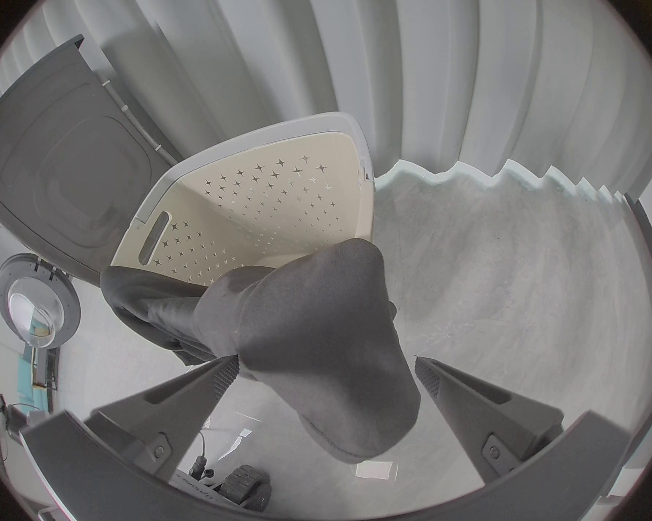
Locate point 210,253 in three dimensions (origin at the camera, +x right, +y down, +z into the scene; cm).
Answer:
(-27.3, -1.7, 40.7)

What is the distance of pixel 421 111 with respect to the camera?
410 millimetres

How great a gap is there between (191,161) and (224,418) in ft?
2.027

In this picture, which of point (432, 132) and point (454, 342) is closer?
point (454, 342)

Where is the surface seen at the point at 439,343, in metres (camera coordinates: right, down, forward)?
(0.248, 0.180, 0.360)

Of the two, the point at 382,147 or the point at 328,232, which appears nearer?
the point at 328,232

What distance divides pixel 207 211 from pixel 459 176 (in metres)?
0.775

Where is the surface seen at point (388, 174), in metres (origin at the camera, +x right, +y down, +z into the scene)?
(0.220, -0.303, 0.618)

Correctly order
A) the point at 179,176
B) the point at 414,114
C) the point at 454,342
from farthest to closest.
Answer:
the point at 414,114
the point at 454,342
the point at 179,176

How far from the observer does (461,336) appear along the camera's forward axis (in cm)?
35.2

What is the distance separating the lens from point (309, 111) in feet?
1.418

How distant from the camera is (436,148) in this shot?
1.570 ft

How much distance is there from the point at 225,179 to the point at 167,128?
42.8 centimetres

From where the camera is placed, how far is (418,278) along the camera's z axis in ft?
1.440

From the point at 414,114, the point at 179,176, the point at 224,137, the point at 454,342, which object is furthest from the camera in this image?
the point at 224,137

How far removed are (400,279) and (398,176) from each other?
0.388 metres

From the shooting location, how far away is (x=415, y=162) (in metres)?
0.574

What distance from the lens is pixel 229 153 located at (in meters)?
0.270

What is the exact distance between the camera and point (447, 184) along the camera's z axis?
55.2cm

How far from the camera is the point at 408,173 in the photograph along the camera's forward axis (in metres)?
0.610

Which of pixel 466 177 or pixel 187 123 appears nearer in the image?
pixel 187 123

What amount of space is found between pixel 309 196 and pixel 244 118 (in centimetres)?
40.3

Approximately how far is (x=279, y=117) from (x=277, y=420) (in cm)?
83.3
